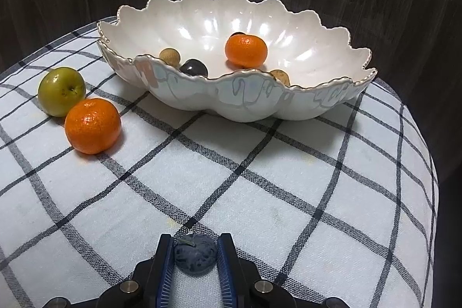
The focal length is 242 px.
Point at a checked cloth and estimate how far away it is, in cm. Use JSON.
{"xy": [271, 189], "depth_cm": 15.6}
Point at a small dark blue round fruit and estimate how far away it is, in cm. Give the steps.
Location: (195, 254)
Opposite edges: (195, 232), (195, 277)
Size in the image = 277 − 232 = 45 px
Real size ≈ 2.3 cm
Depth = focal length × real size ÷ size in the image = 242 × 2.3 ÷ 45 = 12.4 cm
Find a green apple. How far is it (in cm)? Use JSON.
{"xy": [62, 92], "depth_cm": 18.0}
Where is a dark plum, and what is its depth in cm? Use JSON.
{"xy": [193, 68], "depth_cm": 20.5}
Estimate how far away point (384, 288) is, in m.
0.10
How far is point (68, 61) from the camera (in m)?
0.28
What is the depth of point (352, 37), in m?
0.39
